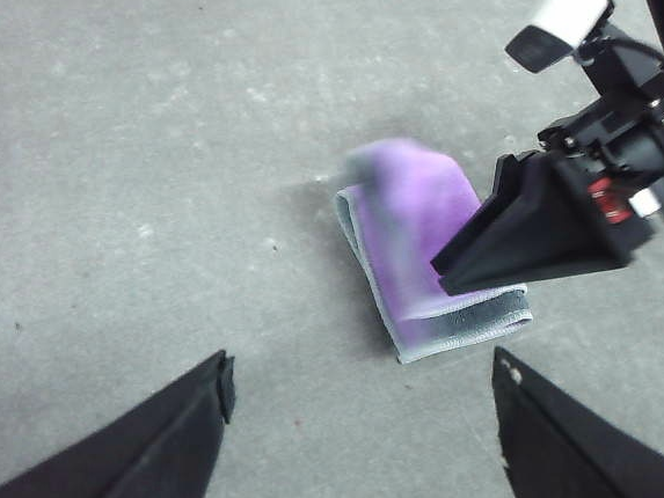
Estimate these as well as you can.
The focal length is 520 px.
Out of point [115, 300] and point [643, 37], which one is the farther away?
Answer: point [643, 37]
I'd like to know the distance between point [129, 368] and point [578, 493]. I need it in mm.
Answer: 259 millimeters
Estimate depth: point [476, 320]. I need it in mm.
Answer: 323 millimeters
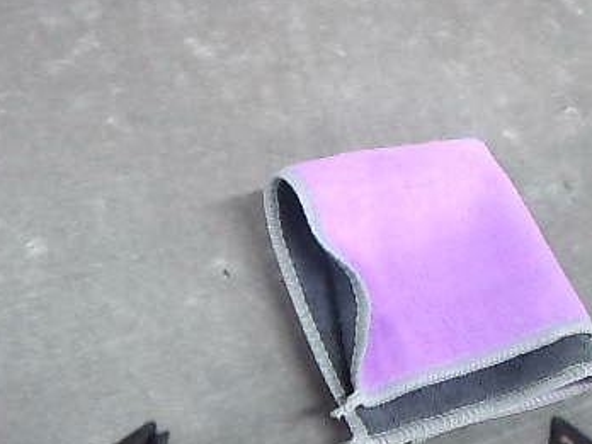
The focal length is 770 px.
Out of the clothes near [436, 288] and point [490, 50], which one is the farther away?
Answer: point [490, 50]
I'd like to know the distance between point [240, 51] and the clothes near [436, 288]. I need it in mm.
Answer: 176 millimeters
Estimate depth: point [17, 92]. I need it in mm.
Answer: 389 millimeters
